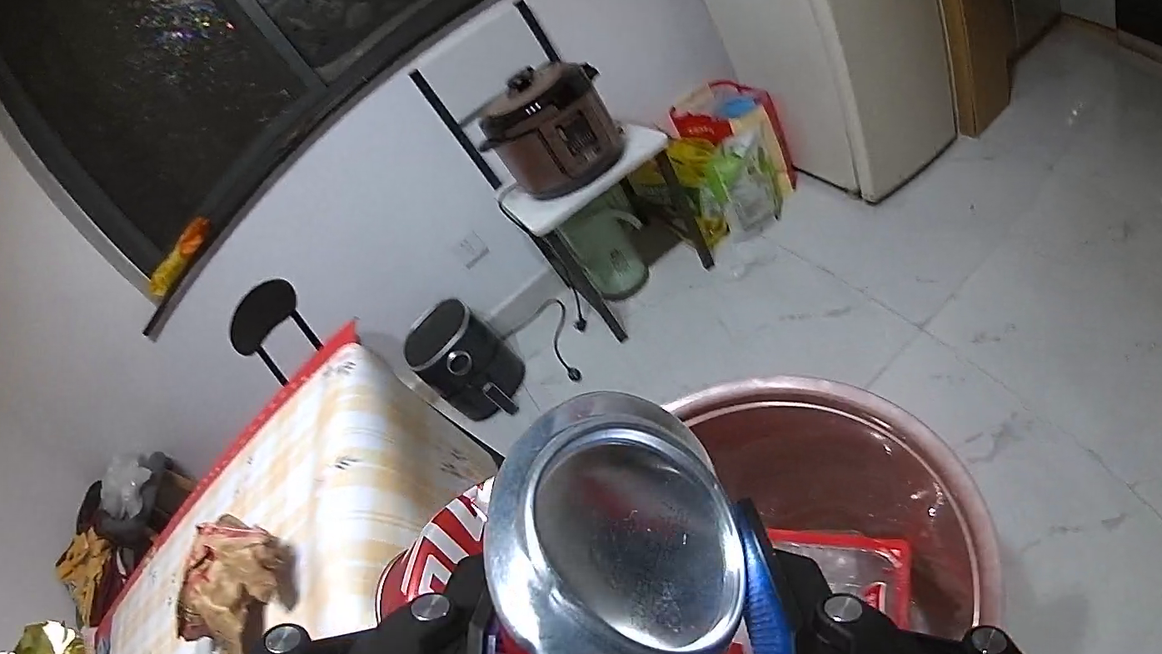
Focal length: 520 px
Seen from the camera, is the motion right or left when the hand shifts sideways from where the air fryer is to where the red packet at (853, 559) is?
right

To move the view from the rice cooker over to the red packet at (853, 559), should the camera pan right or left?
right

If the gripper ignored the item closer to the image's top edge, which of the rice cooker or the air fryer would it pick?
the air fryer

